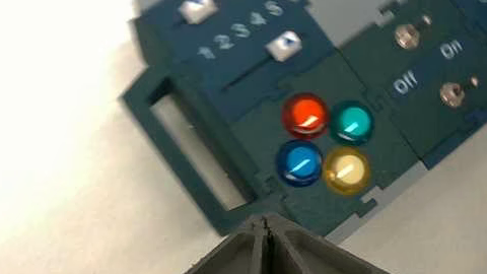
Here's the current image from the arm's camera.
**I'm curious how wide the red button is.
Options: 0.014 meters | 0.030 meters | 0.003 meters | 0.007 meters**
0.030 meters

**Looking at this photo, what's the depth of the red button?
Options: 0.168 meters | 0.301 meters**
0.301 meters

